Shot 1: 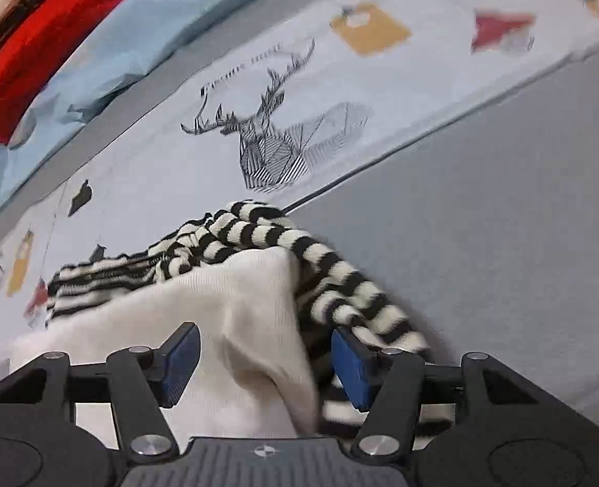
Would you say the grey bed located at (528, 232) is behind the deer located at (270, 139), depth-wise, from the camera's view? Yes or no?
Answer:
No
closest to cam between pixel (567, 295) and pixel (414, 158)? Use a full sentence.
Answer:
Between pixel (567, 295) and pixel (414, 158), the one closer to the camera is pixel (567, 295).
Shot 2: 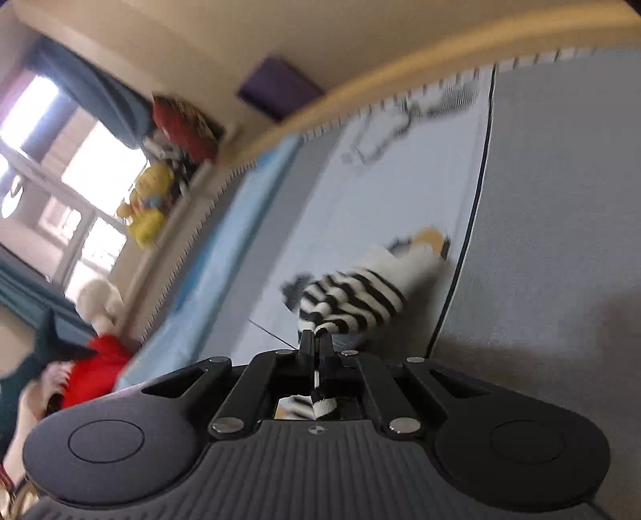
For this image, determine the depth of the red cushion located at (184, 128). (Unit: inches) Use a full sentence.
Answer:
The z-distance from the camera to the red cushion located at (184, 128) is 41.6 inches.
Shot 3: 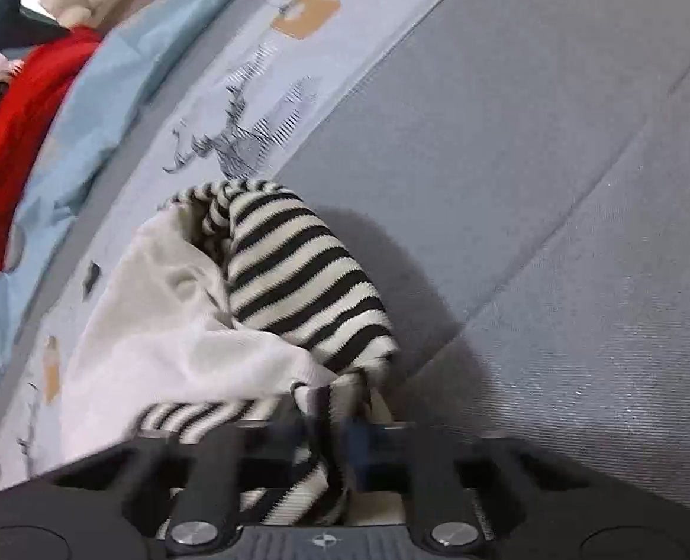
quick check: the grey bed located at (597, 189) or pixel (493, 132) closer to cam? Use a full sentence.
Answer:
Of pixel (493, 132) and the grey bed located at (597, 189), the one nearer the lens is the grey bed located at (597, 189).
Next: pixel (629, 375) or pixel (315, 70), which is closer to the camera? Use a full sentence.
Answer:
Of pixel (629, 375) and pixel (315, 70), nearest the camera position is pixel (629, 375).
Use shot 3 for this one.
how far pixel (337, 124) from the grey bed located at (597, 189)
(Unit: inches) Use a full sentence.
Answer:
The estimated distance from the grey bed located at (597, 189) to pixel (337, 124) is 7.6 inches.
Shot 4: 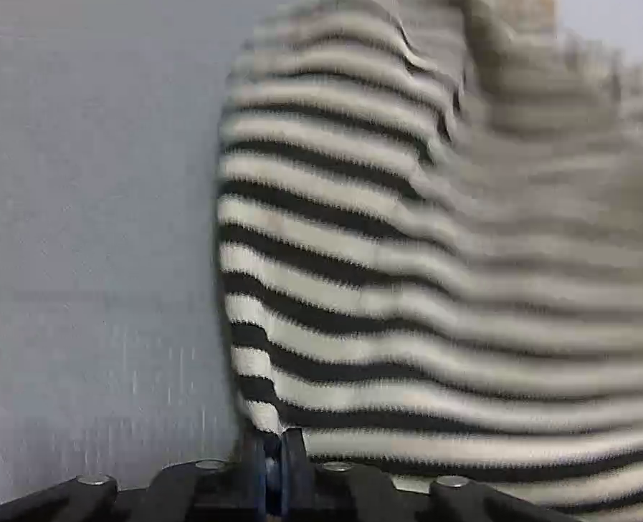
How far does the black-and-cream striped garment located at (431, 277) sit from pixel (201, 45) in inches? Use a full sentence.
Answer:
Measured point to point, pixel (201, 45) and the black-and-cream striped garment located at (431, 277) are 6.2 inches apart.
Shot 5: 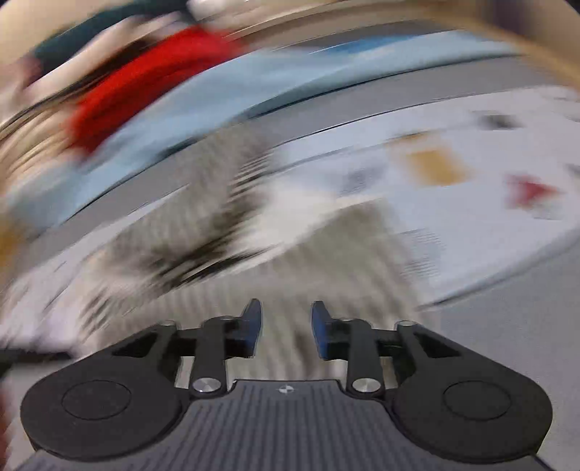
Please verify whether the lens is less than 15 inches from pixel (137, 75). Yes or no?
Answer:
No
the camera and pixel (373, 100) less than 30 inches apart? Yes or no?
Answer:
Yes
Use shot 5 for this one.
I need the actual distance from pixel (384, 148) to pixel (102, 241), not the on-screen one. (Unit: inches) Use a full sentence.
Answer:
From pixel (384, 148) to pixel (102, 241) it is 21.9 inches.
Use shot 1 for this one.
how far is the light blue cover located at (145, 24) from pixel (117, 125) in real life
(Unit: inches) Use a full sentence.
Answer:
As the crow flies, pixel (117, 125) to the light blue cover located at (145, 24) is 8.4 inches.
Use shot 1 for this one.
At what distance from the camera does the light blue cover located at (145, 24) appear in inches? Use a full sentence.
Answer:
From where the picture was taken, the light blue cover located at (145, 24) is about 23.5 inches away.
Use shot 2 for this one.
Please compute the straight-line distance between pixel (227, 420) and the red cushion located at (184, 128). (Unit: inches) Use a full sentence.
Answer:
Taking depth into account, pixel (227, 420) and the red cushion located at (184, 128) are 50.8 inches apart.
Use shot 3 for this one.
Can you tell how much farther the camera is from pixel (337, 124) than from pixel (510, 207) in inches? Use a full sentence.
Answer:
Taking pixel (510, 207) as the reference, pixel (337, 124) is farther away by 4.1 inches.
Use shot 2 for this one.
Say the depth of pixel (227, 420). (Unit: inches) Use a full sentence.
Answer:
Along the camera's viewing axis, pixel (227, 420) is 2.3 inches out.
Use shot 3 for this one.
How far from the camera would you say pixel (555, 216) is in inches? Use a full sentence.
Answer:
The range from the camera to pixel (555, 216) is 7.3 inches.
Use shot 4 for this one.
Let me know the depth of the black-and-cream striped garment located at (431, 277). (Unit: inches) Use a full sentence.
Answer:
The black-and-cream striped garment located at (431, 277) is at a depth of 7.8 inches.
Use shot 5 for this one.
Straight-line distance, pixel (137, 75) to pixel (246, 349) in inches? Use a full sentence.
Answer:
The direct distance between pixel (137, 75) and pixel (246, 349) works out to 28.7 inches.
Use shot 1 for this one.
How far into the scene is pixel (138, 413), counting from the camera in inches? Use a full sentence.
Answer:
The distance from the camera to pixel (138, 413) is 2.5 inches.
